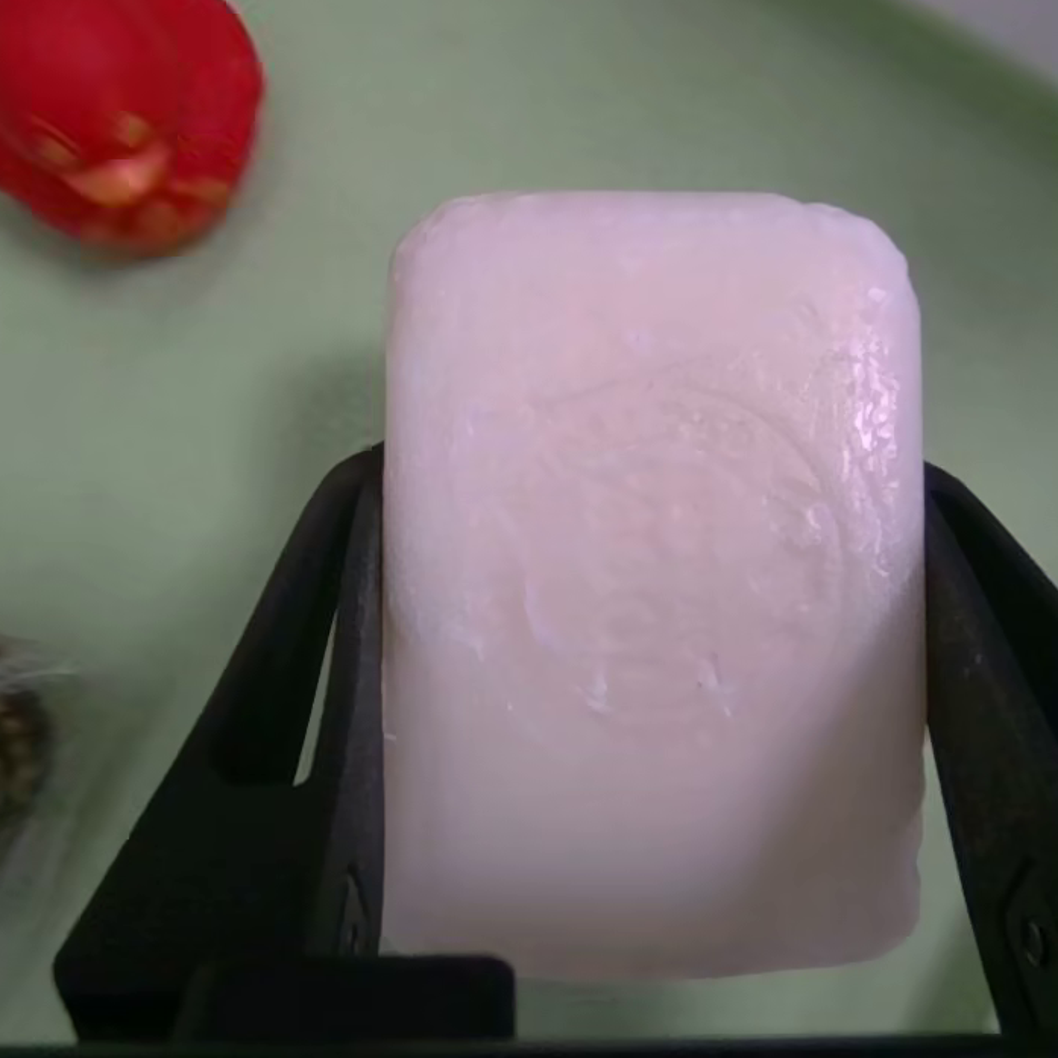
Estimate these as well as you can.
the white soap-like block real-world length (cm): 9.0
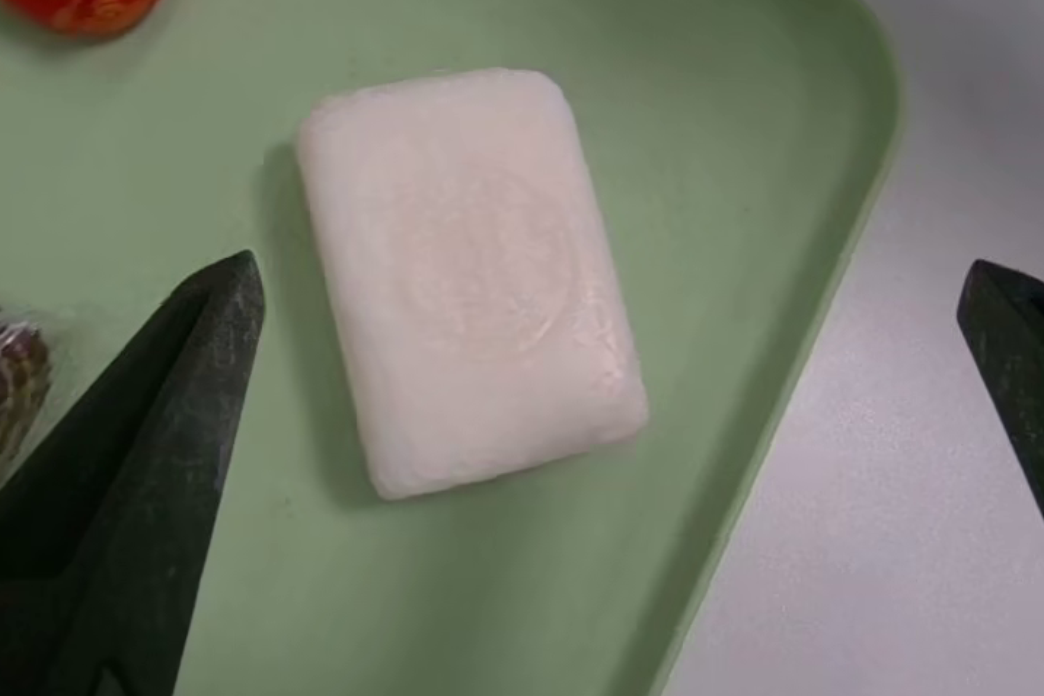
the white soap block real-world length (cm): 8.3
